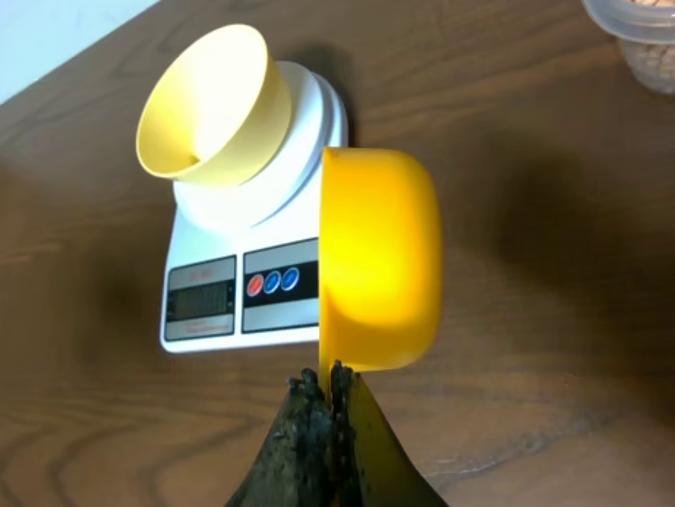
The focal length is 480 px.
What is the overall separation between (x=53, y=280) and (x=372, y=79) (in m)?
0.380

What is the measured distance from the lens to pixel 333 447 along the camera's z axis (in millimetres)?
69

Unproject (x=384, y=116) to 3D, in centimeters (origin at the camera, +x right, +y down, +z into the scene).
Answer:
(3.3, -9.7, 33.8)

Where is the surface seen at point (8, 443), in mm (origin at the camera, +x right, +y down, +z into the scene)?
(-299, 172, 415)

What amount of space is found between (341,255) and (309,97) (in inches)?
10.03

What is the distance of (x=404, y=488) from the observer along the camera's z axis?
58 millimetres

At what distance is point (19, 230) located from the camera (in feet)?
1.853

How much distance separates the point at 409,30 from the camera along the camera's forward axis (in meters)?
0.360

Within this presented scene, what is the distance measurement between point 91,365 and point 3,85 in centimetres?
62.5

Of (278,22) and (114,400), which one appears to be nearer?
(114,400)

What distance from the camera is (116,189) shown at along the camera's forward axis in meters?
0.485

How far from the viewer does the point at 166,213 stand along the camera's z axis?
0.426 m

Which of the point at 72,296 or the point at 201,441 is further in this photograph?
the point at 72,296

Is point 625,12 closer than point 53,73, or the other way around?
point 625,12

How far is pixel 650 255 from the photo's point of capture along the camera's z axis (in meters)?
0.225

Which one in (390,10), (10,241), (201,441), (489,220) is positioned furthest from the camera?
(10,241)

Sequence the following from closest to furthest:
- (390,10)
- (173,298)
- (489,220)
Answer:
1. (489,220)
2. (173,298)
3. (390,10)

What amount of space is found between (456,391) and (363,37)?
28.3cm

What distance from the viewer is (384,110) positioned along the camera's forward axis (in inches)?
13.39

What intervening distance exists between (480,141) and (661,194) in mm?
98

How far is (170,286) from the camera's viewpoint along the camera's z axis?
13.88 inches

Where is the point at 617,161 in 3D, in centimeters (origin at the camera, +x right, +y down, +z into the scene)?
(14.3, -4.7, 24.8)

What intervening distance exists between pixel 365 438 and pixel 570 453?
18.3 centimetres
